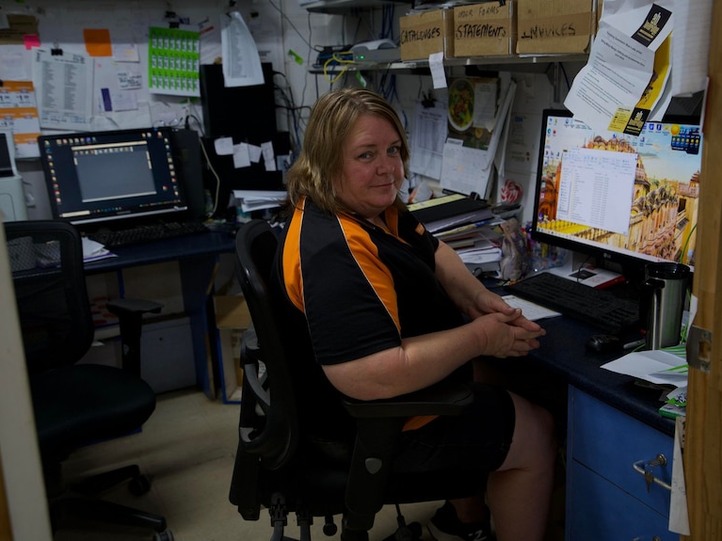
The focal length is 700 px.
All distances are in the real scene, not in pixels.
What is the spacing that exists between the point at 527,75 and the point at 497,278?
26.4 inches

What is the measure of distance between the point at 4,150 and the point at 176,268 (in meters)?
0.86

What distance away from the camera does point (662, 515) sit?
1344 mm

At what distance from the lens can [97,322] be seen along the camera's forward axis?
301 centimetres

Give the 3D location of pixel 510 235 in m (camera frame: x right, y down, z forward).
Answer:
(0.47, -0.11, 2.18)

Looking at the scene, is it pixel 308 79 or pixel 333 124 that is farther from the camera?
pixel 308 79

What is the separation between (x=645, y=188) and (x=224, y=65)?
6.64 feet

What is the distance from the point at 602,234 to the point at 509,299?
0.31 m

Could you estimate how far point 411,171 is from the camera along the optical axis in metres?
2.90

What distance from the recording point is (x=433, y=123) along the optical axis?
271 cm

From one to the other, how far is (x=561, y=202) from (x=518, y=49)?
45cm

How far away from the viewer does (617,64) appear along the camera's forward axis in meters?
1.39

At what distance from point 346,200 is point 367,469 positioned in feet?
1.89

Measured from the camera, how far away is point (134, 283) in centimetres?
313

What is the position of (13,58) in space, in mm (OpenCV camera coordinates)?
(-1378, -840, 2816)

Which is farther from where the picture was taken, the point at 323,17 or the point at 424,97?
the point at 323,17

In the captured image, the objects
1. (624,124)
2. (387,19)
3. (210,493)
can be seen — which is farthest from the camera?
(387,19)

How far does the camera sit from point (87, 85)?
296cm

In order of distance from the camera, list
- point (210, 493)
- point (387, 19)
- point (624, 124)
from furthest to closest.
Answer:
point (387, 19)
point (210, 493)
point (624, 124)

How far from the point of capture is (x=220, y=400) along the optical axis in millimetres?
3099

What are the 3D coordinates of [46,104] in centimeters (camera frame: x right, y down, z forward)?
(-129, -68, 290)

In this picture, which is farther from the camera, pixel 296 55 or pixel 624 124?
pixel 296 55

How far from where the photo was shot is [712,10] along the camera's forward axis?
73 centimetres
